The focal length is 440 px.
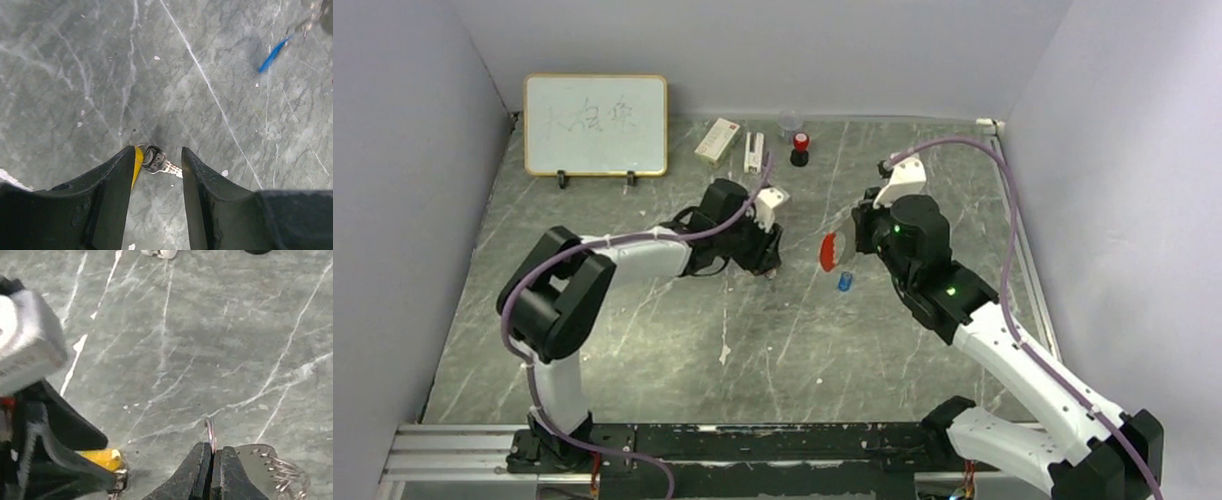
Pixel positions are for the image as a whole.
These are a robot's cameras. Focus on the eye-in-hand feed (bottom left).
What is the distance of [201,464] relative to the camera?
12.0 cm

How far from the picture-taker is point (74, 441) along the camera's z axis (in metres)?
0.363

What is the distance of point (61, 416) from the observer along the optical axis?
34.1cm

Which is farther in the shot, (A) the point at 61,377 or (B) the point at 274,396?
(A) the point at 61,377

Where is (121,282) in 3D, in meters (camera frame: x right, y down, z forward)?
(-0.048, -0.102, 0.504)

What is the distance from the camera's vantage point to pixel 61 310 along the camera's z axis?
0.505 m

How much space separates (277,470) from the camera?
370mm

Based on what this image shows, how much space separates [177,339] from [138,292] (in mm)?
77

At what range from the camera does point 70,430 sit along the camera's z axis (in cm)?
35.4

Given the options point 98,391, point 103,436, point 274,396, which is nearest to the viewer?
point 103,436

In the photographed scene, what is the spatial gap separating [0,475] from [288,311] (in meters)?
0.302

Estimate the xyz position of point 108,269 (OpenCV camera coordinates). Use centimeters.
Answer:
(-6.4, -11.8, 51.7)

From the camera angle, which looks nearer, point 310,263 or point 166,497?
point 166,497

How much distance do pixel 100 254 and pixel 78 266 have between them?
29 millimetres

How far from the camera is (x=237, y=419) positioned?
401 mm

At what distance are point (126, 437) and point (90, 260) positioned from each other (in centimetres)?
22.3

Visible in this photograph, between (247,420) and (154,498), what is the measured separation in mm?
310

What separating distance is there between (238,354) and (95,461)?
166mm

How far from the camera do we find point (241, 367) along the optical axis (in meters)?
0.424

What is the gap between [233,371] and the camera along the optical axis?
423mm

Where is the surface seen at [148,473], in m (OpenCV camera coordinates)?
(-0.016, 0.089, 0.398)

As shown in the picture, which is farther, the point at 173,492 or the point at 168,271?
the point at 168,271

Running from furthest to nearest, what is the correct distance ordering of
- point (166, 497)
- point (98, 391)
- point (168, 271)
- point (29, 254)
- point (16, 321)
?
point (29, 254) → point (168, 271) → point (98, 391) → point (16, 321) → point (166, 497)
